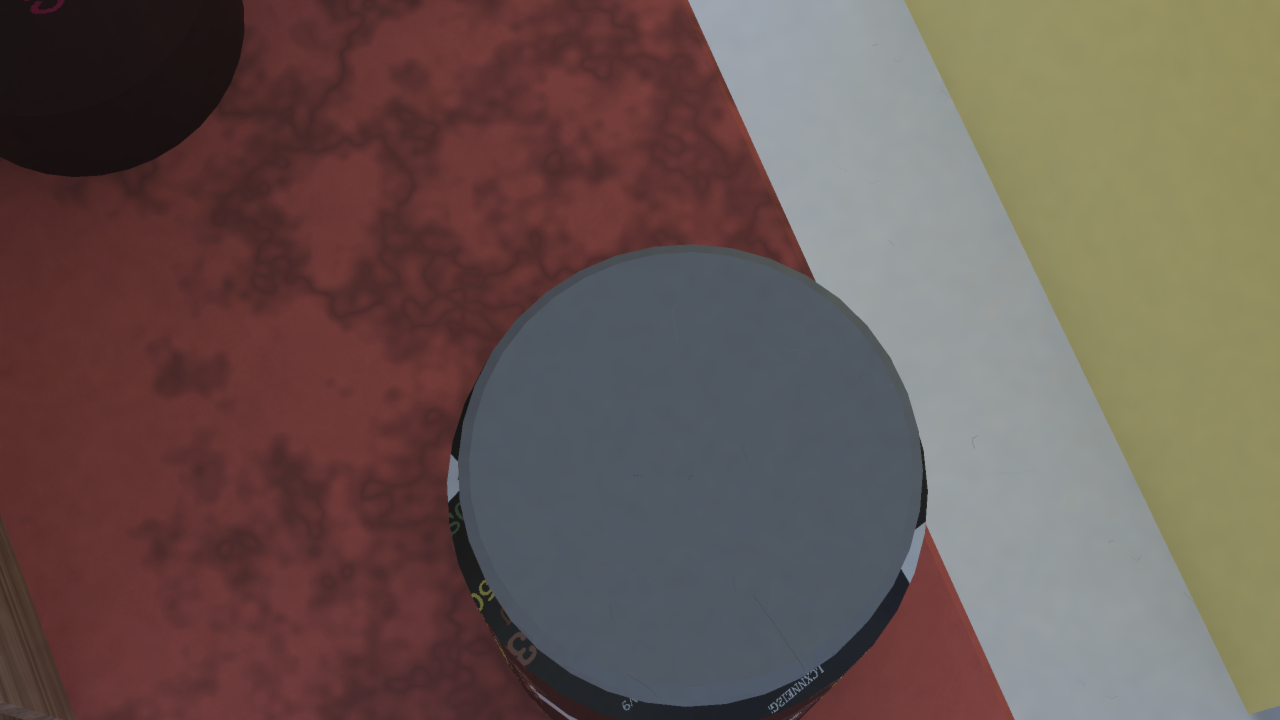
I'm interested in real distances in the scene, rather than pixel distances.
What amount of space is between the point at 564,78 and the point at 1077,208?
2.669 feet

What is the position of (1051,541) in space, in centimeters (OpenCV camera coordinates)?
(26.9, 11.8, 134.5)

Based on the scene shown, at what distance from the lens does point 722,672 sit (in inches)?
13.02

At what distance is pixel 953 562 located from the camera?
1.341 metres

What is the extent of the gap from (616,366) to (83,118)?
0.574 ft

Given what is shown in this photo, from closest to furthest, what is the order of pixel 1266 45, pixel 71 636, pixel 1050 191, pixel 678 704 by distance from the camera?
pixel 678 704, pixel 71 636, pixel 1266 45, pixel 1050 191

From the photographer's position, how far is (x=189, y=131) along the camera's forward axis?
1.616 ft

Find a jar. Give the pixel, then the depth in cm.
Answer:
(686,490), 33.8 cm

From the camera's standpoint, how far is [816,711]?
1.512 ft

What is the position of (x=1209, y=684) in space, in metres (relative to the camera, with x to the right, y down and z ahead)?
(0.365, 0.208, 1.322)

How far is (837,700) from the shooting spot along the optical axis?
462 mm

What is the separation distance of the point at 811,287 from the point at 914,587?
141mm

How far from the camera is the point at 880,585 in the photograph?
0.335 meters

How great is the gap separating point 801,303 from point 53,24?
0.558 ft

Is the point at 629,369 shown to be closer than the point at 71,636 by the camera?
Yes

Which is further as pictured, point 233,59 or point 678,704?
point 233,59

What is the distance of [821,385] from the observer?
343 mm

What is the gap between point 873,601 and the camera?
335mm
